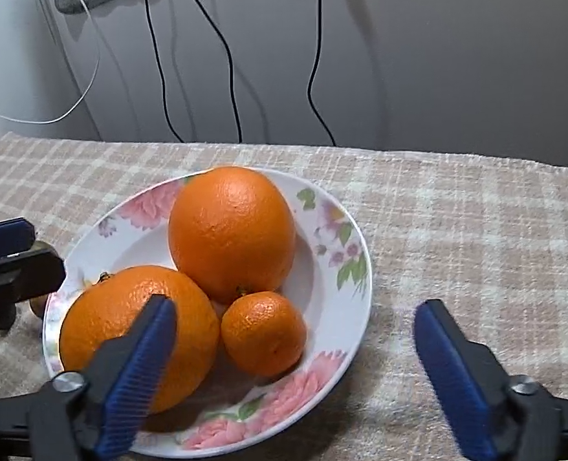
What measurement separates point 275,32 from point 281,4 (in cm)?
3.8

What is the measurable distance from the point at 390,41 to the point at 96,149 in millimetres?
340

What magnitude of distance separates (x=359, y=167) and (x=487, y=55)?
234 millimetres

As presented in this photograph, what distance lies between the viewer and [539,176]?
0.250m

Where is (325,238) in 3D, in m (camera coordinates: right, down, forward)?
(0.022, 0.004, 0.213)

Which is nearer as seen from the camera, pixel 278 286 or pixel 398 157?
pixel 278 286

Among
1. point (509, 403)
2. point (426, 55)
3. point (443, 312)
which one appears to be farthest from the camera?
point (426, 55)

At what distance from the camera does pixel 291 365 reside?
0.170 m

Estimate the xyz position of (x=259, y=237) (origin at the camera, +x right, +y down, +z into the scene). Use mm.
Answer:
(-11, 3, 178)

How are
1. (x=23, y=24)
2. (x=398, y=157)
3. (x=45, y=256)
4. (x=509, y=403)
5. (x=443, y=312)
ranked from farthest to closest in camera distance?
(x=23, y=24), (x=398, y=157), (x=45, y=256), (x=443, y=312), (x=509, y=403)

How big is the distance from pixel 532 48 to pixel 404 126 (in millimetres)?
189

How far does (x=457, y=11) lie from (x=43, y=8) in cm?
60.2

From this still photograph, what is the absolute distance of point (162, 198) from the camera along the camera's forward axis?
0.254 m

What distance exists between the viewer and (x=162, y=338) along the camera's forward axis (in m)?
0.103

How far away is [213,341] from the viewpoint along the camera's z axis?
0.155m

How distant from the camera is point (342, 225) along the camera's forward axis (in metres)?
0.209

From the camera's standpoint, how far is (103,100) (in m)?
0.600

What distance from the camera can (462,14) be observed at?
345 mm

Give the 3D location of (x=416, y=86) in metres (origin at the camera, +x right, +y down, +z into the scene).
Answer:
(0.156, -0.167, 0.426)

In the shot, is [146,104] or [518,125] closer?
[518,125]

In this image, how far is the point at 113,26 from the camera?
1.590 feet

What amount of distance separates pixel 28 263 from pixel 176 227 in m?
0.075

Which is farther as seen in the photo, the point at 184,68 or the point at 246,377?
the point at 184,68
